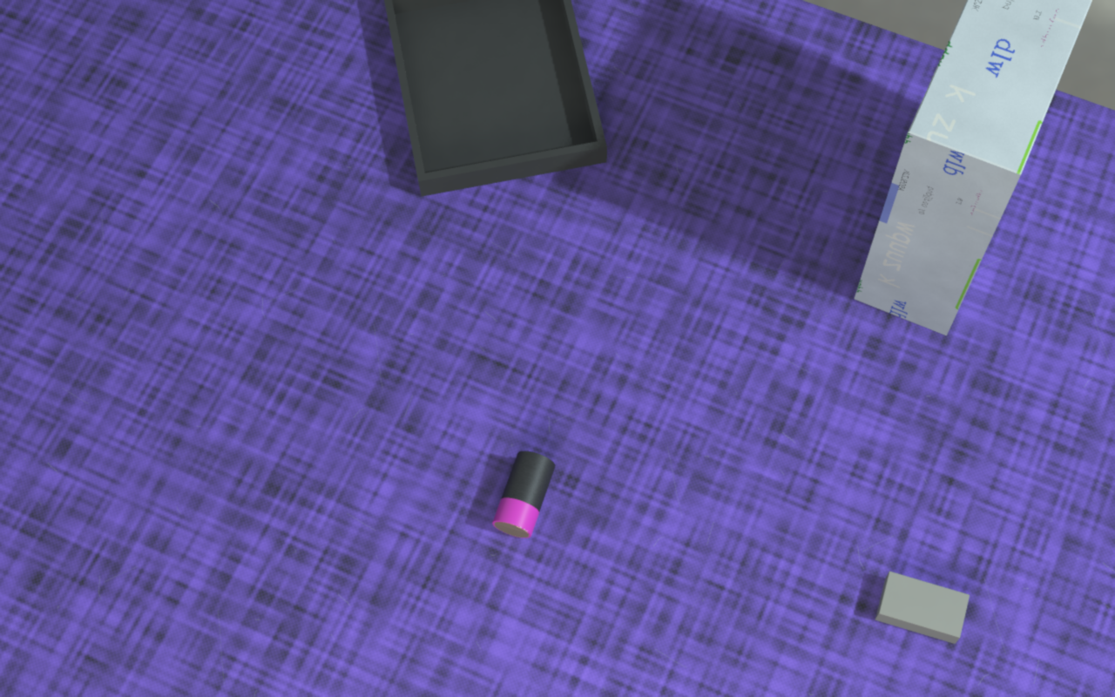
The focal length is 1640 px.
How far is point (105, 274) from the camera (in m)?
1.14
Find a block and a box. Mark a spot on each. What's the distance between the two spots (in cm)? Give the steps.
Block: at (922, 607), depth ≈ 101.0 cm
Box: at (966, 154), depth ≈ 91.2 cm
Gap across the image ≈ 26.7 cm
Depth gap = 101.0 - 91.2 = 9.8 cm
Distance = √(gap across the image² + depth gap²) = √(26.7² + 9.8²) = 28.4 cm
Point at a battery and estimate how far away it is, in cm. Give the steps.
Location: (523, 494)
Opposite edges: (509, 534), (538, 454)
Span in pixels = √((538 - 509)² + (534 - 454)²) = 85 px
Real span ≈ 5.4 cm
Distance from the camera = focal length × real span / span in pixels = 1640 × 5.4 / 85 = 104.2 cm
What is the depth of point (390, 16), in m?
1.19
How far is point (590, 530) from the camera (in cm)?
105.3
